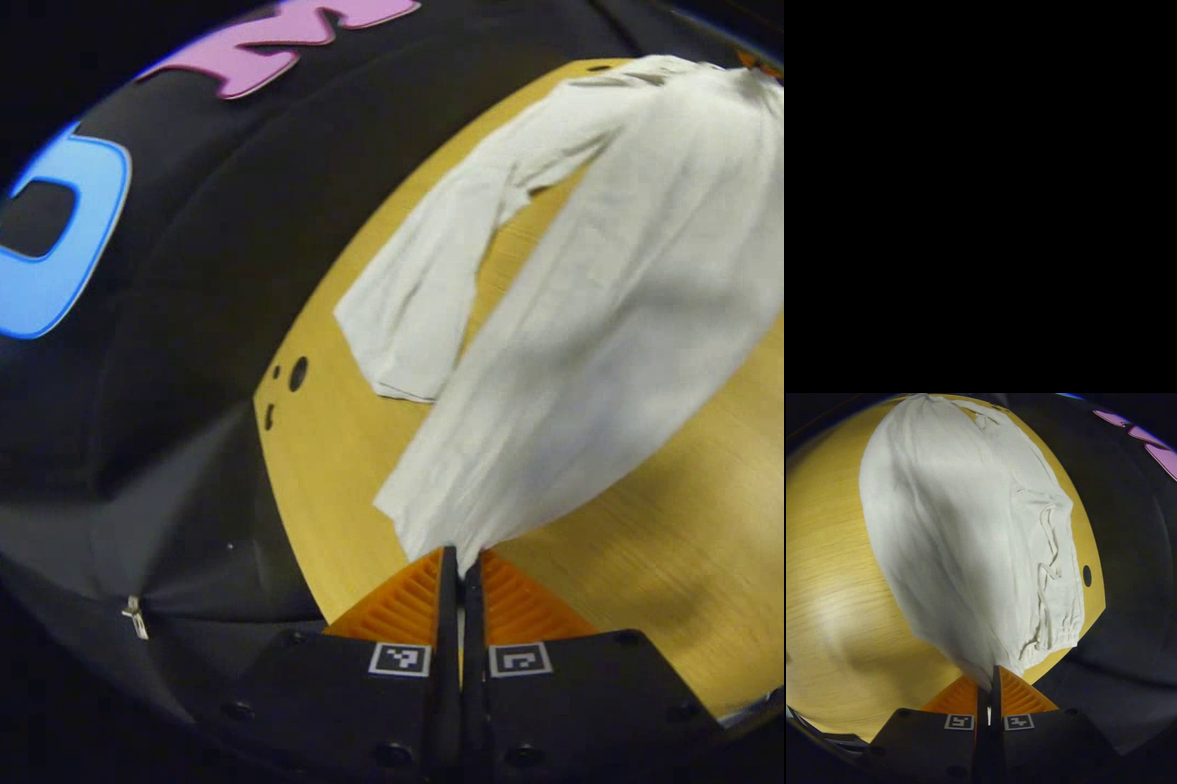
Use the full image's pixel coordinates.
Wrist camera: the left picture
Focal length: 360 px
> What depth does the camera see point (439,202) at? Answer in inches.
13.9 in.
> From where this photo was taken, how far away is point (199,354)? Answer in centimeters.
49.4 cm.
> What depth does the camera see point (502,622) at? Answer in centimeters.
7.7 cm.
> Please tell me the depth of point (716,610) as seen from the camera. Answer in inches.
3.0 in.
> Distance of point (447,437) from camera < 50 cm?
Yes.
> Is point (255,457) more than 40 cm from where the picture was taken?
Yes.
